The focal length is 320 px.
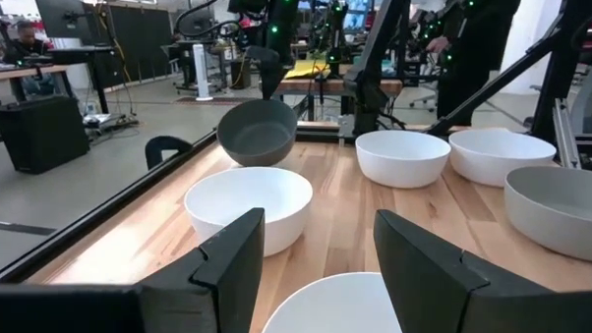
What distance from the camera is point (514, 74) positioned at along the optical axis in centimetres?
64.1

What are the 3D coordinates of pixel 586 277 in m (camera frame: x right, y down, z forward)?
(0.308, 0.118, 0.333)

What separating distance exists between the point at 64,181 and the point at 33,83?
1438mm

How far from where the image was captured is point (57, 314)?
0.035 meters

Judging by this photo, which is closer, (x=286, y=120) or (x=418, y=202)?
(x=418, y=202)

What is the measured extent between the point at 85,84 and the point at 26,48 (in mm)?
1033

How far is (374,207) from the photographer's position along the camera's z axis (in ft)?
1.572

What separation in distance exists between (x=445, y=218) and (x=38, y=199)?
303.7 cm

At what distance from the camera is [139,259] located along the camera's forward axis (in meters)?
0.378

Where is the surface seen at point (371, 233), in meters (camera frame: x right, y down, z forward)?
(0.099, 0.088, 0.419)

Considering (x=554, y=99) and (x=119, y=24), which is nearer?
(x=554, y=99)

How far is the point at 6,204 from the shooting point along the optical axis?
7.974 feet

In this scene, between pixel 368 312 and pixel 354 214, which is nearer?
pixel 368 312

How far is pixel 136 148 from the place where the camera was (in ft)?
11.737

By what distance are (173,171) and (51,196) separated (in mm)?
2581

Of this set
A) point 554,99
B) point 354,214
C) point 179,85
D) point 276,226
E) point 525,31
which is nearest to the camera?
point 276,226

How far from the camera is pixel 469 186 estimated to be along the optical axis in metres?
0.539

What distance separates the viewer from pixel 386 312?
270 mm

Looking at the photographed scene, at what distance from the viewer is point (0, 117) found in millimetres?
2806

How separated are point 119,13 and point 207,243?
5.667 m

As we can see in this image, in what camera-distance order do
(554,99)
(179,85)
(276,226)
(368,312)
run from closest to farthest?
(368,312), (276,226), (554,99), (179,85)

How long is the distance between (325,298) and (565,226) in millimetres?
284

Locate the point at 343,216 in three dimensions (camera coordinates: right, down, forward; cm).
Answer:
(6.9, 7.3, 46.0)
